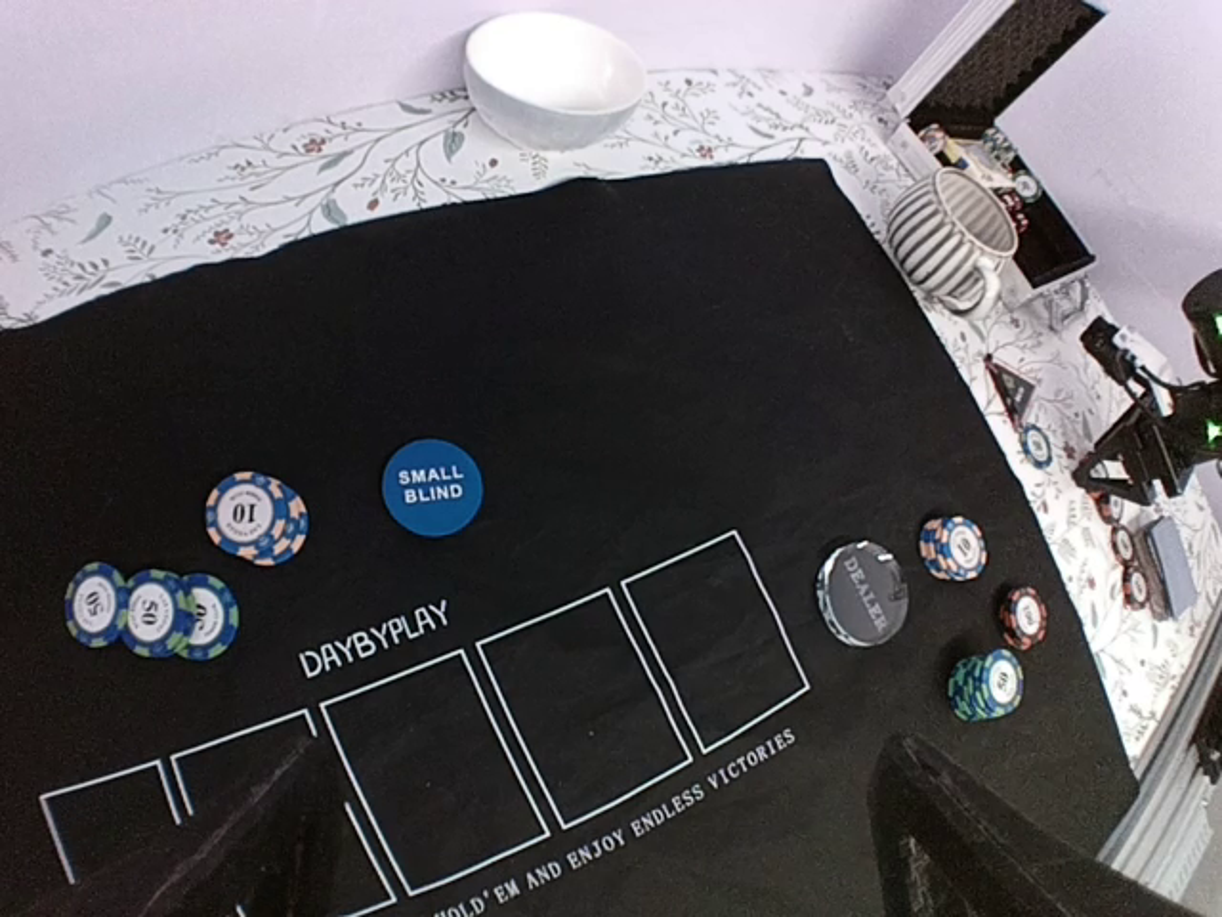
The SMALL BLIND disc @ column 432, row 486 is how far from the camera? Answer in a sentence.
The SMALL BLIND disc @ column 432, row 486 appears at a camera distance of 30.4 cm.
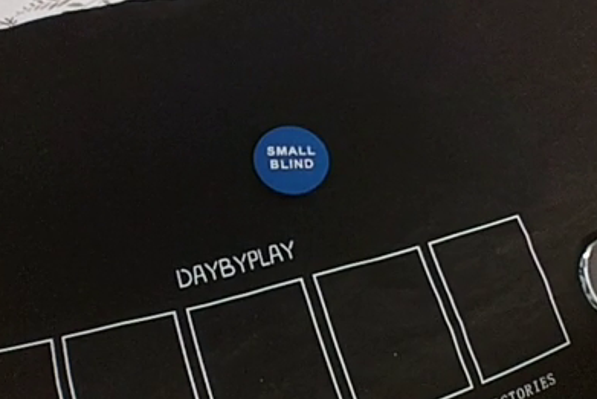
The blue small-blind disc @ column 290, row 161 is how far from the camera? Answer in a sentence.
The blue small-blind disc @ column 290, row 161 appears at a camera distance of 33.5 cm.
